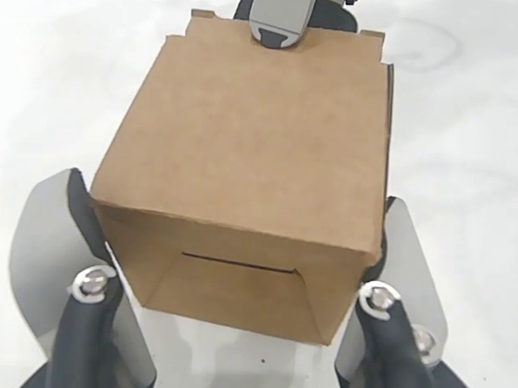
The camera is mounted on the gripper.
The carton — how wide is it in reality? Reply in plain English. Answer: The physical width of the carton comes out to 8 cm.
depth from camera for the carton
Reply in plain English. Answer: Looking through the camera, the carton is about 12 cm away.
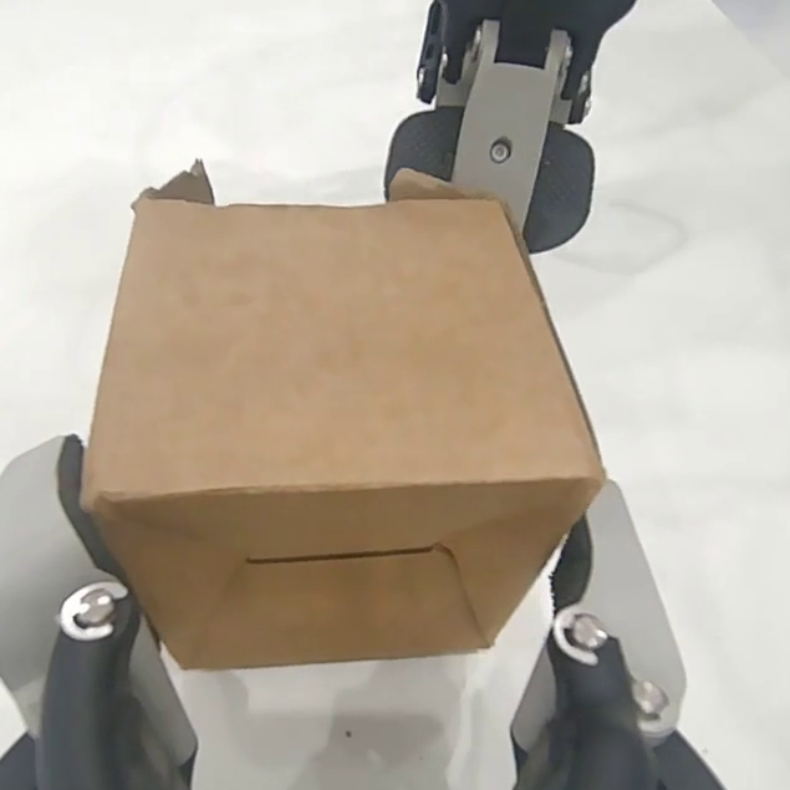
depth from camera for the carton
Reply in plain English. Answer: Looking through the camera, the carton is about 10 cm away.
